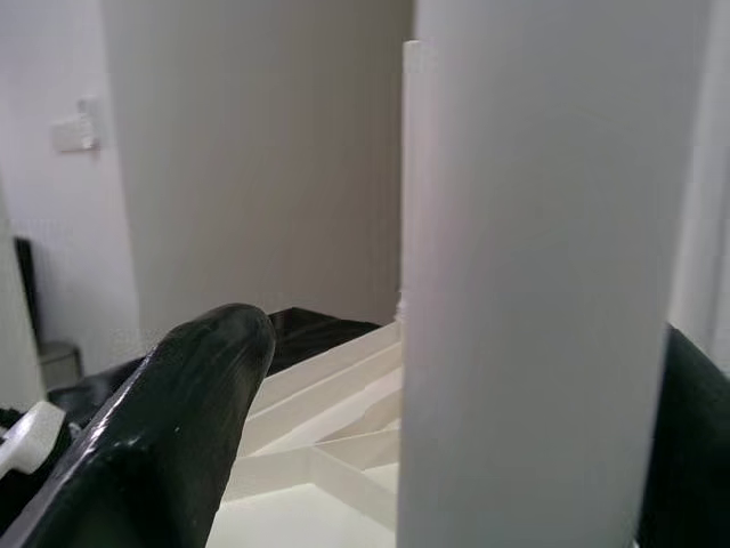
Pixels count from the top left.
**Question:** Give the depth of point column 201, row 377 relative to the camera. Tell me briefly.
**Answer:** 0.068 meters from the camera.

**Question:** Tell me the distance from the camera to point column 254, row 385. Tell me briefly.
**Answer:** 0.088 meters, roughly.

**Question:** Compute the norm of the vector from point column 218, row 473 to point column 254, row 385. Tell me briefly.
**Answer:** The distance is about 0.019 meters.

**Question:** How far is point column 446, row 493 away from point column 201, row 377? Tell me briefly.
**Answer:** ~0.040 meters

**Question:** Please tell me the depth of point column 176, row 344 as seen from the camera. Tell me briefly.
**Answer:** Approximately 0.072 meters.

**Question:** What distance separates point column 235, row 427 from the camera? Tell me briefly.
**Answer:** Looks like 0.079 meters.

